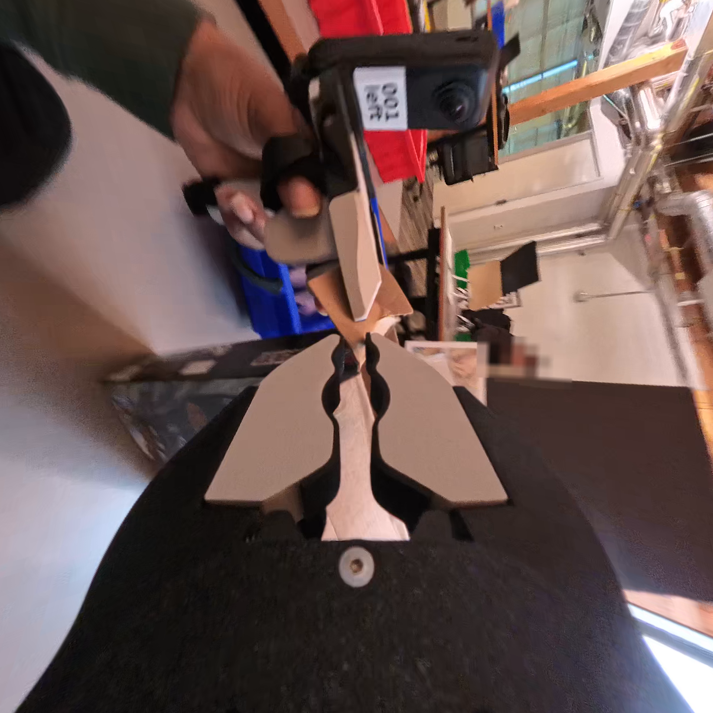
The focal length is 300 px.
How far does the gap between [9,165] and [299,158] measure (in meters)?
0.226

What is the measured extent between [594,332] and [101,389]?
16.873 ft

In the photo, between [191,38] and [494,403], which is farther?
[494,403]

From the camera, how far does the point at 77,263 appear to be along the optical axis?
0.835 feet

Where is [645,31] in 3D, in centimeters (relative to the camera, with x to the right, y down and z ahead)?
(331.5, -372.8, 343.0)

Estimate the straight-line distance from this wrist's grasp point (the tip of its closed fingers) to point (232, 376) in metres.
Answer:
0.080

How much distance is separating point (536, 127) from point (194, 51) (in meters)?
6.731

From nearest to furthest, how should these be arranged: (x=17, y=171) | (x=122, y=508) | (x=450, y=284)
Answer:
(x=17, y=171), (x=122, y=508), (x=450, y=284)

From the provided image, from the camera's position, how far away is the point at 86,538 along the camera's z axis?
251 mm

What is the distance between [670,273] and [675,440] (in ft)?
14.785

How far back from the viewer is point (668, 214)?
10.810 feet

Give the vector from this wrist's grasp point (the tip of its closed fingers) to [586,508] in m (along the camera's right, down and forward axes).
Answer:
(0.332, 0.228, 0.288)

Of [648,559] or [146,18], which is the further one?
[648,559]

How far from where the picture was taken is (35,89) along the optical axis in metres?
0.222

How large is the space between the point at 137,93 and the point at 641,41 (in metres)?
5.955

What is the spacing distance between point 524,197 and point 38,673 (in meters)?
5.852

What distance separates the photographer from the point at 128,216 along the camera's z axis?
29.3 cm

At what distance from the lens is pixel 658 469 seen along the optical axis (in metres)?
0.435

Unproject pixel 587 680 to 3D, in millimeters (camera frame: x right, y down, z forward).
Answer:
(30, 42, 39)

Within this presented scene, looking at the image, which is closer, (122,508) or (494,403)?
(122,508)

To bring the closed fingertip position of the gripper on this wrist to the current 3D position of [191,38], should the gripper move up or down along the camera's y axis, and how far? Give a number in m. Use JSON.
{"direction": "up", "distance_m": 0.159}

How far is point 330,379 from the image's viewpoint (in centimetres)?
9.9

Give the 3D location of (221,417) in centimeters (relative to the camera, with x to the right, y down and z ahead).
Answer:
(-3.8, 1.7, 8.4)

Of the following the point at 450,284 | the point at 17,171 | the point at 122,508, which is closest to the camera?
the point at 17,171

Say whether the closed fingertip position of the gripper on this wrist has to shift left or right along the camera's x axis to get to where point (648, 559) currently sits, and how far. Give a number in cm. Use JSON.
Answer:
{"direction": "right", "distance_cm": 39.6}

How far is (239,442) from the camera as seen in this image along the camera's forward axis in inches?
3.01

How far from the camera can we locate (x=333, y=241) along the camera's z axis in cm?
14.2
